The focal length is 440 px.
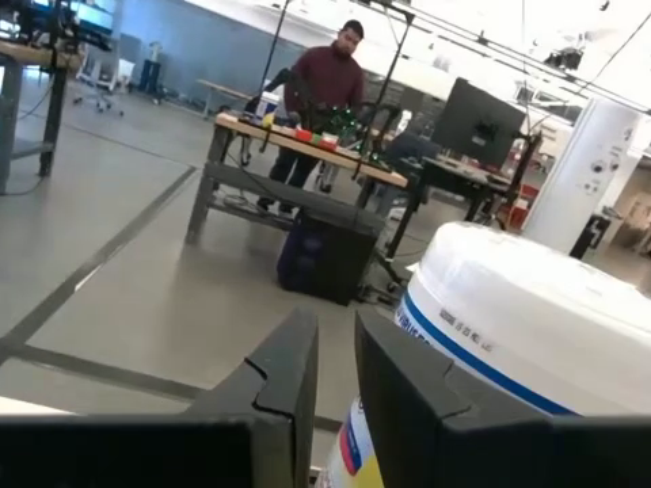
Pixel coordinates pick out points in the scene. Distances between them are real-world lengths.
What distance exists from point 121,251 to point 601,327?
8.682 feet

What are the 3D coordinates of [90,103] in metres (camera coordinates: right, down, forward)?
(-2.755, -1.644, 4.956)

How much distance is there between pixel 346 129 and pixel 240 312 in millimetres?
1435

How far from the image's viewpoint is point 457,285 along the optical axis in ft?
0.50

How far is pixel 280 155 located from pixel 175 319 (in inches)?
63.66

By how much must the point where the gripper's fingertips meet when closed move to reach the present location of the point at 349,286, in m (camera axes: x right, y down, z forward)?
(0.148, 0.261, 2.796)

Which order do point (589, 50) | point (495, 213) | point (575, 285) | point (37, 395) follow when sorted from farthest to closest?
point (589, 50) > point (495, 213) > point (37, 395) > point (575, 285)

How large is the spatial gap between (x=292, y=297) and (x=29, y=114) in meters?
2.55

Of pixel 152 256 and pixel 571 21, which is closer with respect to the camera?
pixel 152 256

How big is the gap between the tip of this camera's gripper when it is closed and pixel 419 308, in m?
0.06

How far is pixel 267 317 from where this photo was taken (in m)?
2.35

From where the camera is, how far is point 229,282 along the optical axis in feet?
8.41

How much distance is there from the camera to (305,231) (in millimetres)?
2738

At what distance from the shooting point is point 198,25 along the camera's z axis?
500.4 centimetres

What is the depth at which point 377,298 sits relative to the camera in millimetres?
3062

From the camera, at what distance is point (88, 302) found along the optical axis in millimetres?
1928

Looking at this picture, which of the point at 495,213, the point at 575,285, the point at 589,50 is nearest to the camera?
the point at 575,285

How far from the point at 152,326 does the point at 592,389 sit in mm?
2037

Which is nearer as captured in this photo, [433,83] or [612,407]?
[612,407]

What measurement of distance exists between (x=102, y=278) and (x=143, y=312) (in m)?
0.34

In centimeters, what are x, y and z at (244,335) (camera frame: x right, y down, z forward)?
(-39.8, 44.9, 213.0)

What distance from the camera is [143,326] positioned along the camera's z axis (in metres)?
1.92

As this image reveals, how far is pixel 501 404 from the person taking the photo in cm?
6.3

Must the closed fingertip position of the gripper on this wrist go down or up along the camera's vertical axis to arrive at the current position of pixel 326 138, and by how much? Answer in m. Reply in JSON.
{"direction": "up", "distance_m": 0.663}

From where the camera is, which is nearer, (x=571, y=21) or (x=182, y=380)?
(x=182, y=380)

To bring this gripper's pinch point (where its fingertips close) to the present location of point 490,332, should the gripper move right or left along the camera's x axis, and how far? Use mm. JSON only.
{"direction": "right", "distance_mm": 49}

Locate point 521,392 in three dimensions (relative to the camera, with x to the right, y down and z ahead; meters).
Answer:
(0.059, 0.045, 0.135)
